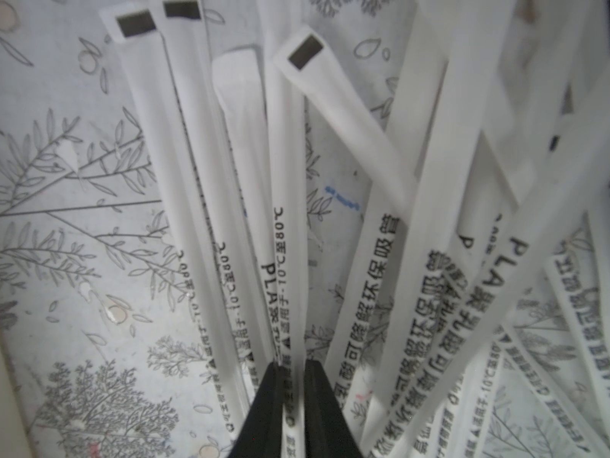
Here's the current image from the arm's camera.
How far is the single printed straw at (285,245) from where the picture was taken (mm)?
86 mm.
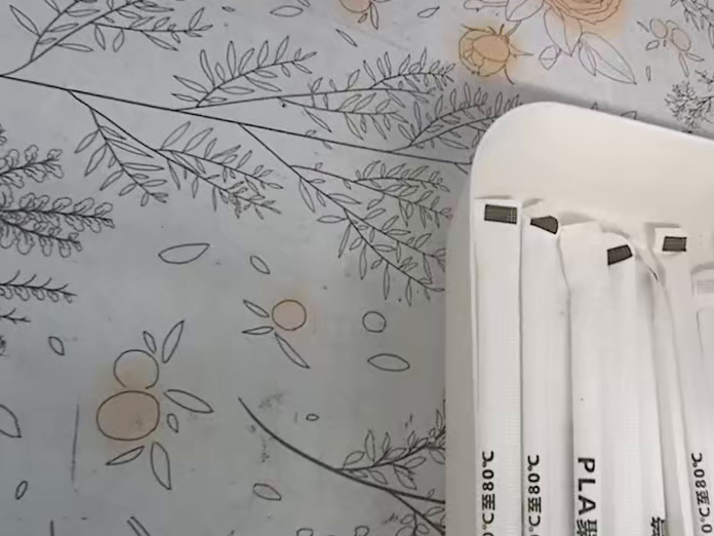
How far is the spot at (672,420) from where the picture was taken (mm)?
194 mm.
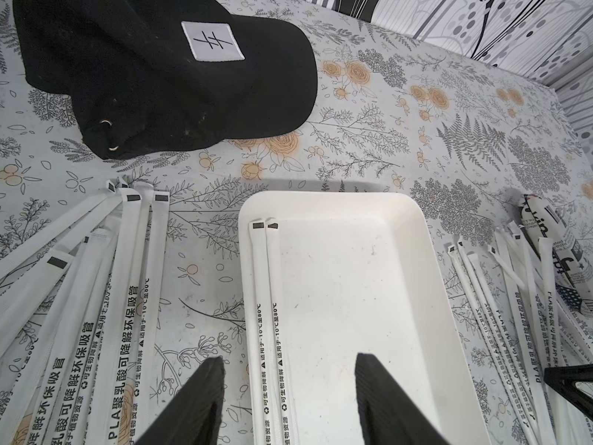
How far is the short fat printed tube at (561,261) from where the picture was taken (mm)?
336 mm.
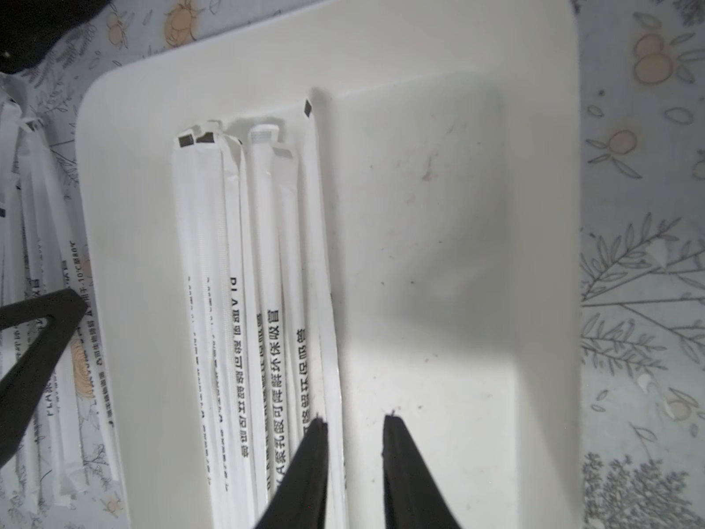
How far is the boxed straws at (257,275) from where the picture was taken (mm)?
150 mm.
